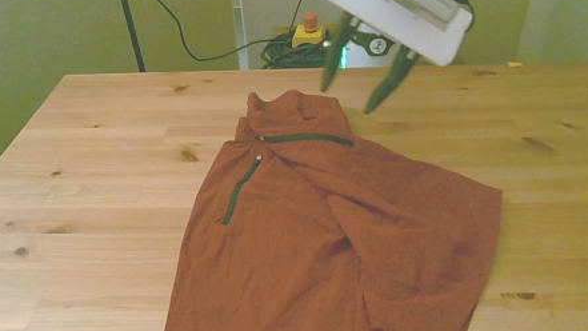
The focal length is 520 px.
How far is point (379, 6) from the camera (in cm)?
63.2
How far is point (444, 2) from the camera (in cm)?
65.3
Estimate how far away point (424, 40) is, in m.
0.659
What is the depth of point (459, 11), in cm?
66.2
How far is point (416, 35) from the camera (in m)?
0.654
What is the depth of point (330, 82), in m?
0.647
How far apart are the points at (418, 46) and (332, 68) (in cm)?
11.4
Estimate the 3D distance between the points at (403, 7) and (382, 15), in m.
0.029
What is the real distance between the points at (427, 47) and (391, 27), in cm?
5.7
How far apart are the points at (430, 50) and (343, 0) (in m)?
0.134
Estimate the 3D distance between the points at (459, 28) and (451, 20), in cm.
1.6
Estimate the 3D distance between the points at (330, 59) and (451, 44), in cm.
15.9
